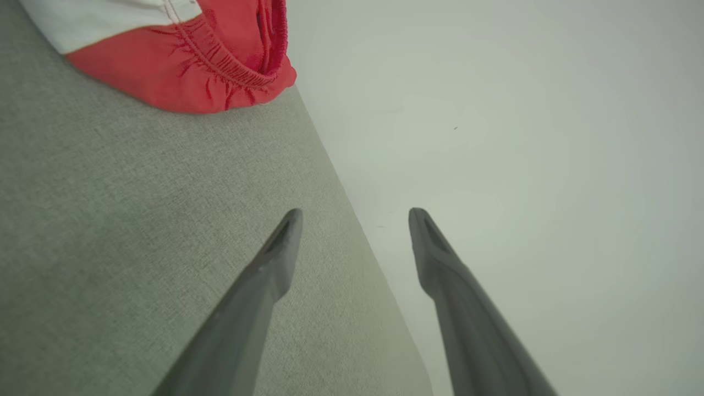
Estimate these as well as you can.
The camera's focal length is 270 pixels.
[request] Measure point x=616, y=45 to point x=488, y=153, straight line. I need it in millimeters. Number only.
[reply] 315
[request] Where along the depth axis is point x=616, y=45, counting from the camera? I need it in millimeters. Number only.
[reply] 513
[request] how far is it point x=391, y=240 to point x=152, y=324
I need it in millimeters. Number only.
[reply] 635
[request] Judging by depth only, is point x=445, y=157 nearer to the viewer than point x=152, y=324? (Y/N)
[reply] N
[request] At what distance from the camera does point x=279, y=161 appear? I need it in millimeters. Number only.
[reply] 292
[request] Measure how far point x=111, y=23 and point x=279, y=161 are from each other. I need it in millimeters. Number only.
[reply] 173
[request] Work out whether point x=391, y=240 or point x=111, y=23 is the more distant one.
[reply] point x=391, y=240
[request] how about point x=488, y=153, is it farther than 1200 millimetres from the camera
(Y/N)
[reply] N
